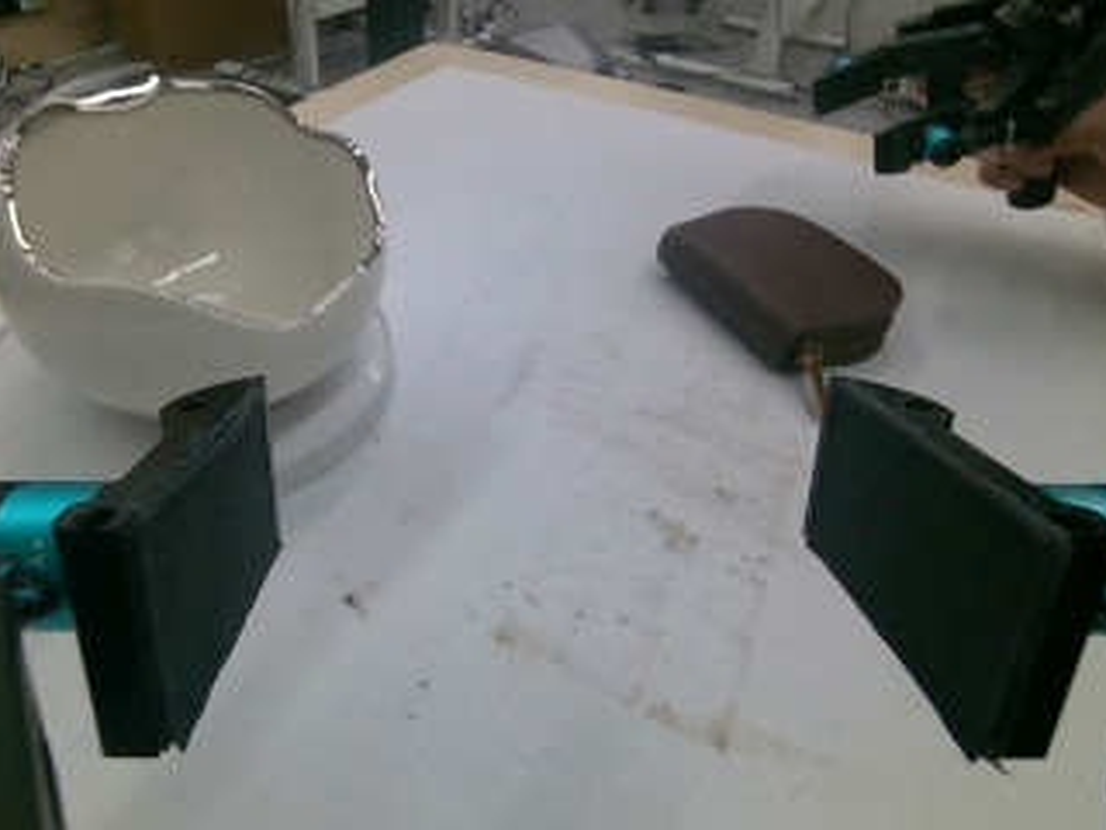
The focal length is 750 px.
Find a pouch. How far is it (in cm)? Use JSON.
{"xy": [779, 281], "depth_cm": 35.5}
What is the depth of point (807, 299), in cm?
34.6
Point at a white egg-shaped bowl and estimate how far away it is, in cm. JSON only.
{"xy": [184, 223], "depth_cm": 31.0}
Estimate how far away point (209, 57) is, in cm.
236.3
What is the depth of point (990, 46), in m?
0.383
